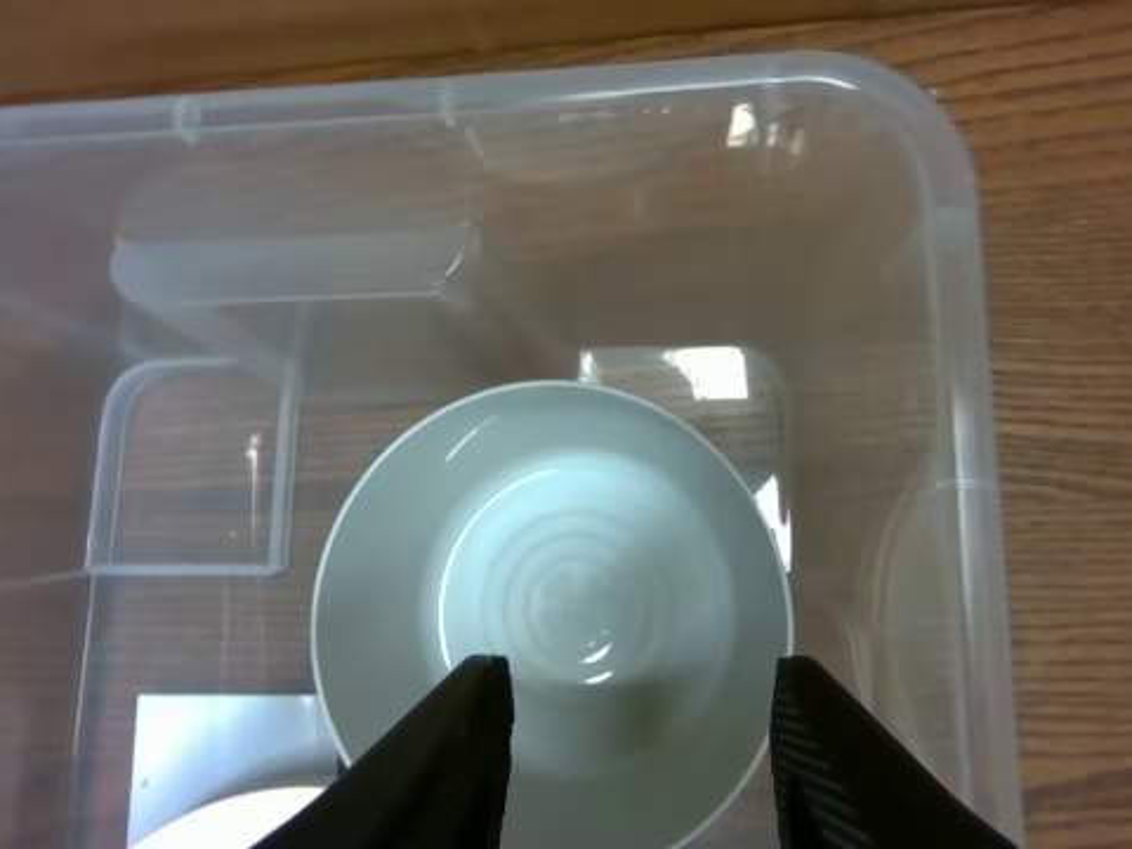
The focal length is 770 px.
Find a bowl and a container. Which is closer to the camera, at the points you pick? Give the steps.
Bowl: at (553, 541), depth ≈ 22.3 cm
Container: at (206, 279), depth ≈ 17.9 cm
Depths: 17.9 < 22.3
Answer: container
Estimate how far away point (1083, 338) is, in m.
0.249
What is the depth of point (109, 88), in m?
0.308
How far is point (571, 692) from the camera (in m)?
0.220
